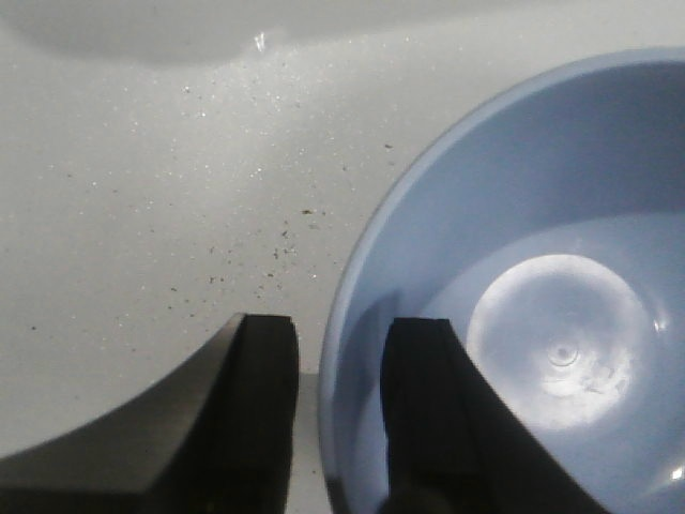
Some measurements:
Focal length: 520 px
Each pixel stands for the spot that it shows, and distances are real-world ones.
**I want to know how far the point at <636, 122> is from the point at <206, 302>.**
12.3cm

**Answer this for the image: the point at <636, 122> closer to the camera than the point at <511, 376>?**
yes

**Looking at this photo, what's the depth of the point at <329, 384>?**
10.0cm

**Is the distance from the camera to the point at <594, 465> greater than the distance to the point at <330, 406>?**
yes

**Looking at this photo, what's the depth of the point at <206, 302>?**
15.9cm

